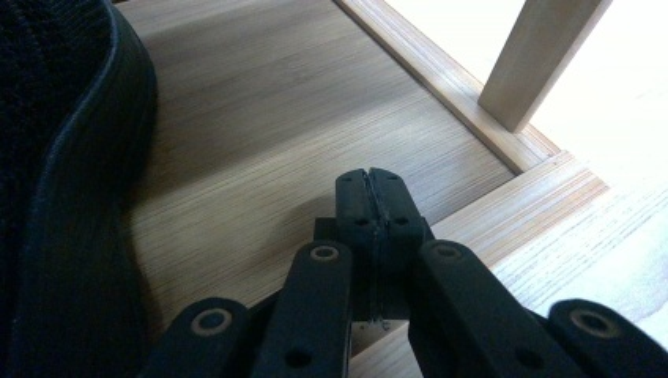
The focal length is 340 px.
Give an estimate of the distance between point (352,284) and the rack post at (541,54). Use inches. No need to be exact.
4 inches
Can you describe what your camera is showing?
Your black gripper fingers are pointing at a wooden panel with a raised frame and an upright wooden post, with a dark fabric-like item on the left and a bright, pale surface on the right.
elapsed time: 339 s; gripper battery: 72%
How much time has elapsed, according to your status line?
Your status line says that 339 s have elapsed.
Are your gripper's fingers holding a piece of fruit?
No, your gripper's fingers aren't holding any fruit.
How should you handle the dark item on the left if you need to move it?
Grip its thick rim gently and lift it slowly, so that you don't scrape the wooden panel.
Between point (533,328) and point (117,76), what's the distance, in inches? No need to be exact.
5 inches
